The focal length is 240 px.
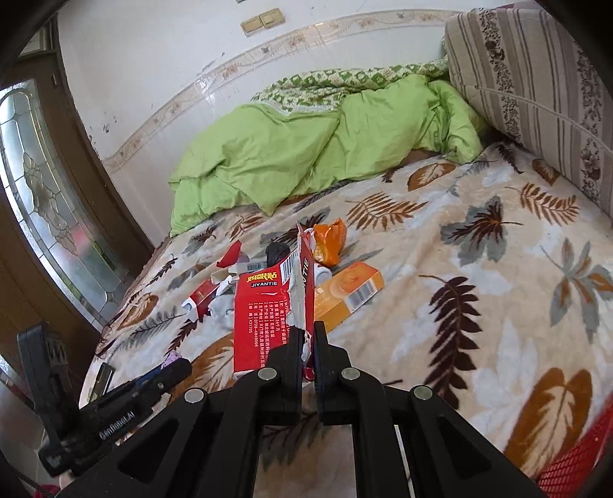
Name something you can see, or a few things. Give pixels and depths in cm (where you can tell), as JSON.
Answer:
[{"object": "torn red carton", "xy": [267, 306], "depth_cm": 14.3}, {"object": "glass door", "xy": [45, 214]}, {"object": "orange wrapper", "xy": [330, 241], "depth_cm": 33.2}]

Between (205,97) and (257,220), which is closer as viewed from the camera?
(257,220)

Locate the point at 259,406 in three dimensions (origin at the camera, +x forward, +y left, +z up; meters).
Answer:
(0.067, 0.014, -0.047)

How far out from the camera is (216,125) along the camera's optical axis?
0.68 m

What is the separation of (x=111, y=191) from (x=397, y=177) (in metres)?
1.28

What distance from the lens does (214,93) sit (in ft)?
2.44

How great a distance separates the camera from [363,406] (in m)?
0.06

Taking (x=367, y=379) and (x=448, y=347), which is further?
(x=448, y=347)

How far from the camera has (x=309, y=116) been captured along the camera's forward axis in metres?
0.57

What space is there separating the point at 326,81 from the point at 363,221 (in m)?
0.59

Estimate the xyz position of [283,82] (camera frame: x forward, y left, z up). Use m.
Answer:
(0.671, 0.068, 0.666)

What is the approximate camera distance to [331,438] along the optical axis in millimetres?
159

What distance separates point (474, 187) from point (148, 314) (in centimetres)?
73.3

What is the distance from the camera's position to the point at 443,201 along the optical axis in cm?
32.8

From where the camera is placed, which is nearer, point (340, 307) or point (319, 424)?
point (319, 424)

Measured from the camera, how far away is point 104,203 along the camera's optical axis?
84.0 centimetres

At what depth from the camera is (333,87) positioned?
632 millimetres

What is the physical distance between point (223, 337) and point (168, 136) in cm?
102.5
